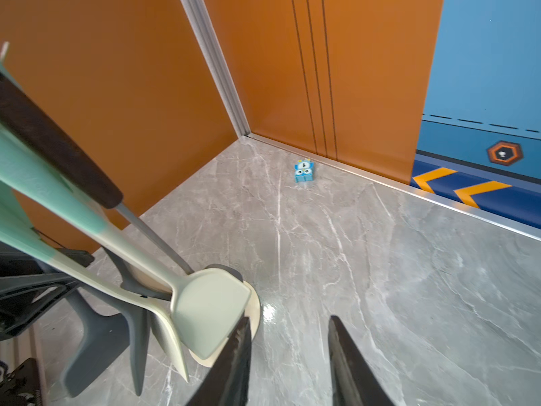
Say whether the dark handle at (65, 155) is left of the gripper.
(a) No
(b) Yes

b

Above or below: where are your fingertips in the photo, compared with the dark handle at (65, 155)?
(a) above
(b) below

b

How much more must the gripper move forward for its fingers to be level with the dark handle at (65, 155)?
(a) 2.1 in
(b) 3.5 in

b

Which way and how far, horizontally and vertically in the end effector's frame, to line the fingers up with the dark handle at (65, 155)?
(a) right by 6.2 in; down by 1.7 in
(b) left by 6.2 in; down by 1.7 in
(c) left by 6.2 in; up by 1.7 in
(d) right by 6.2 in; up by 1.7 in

c

